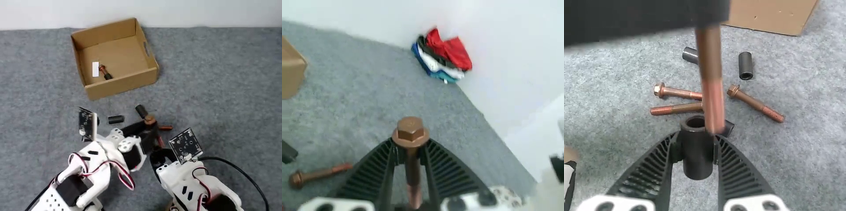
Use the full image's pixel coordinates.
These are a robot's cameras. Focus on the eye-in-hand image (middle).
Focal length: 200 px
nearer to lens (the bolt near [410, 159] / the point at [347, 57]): The bolt near [410, 159]
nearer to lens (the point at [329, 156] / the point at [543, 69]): The point at [329, 156]
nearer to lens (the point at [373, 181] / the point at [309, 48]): The point at [373, 181]
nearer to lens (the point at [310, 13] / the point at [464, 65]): The point at [310, 13]
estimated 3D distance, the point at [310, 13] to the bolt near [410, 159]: 459mm
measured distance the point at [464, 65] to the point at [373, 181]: 644mm
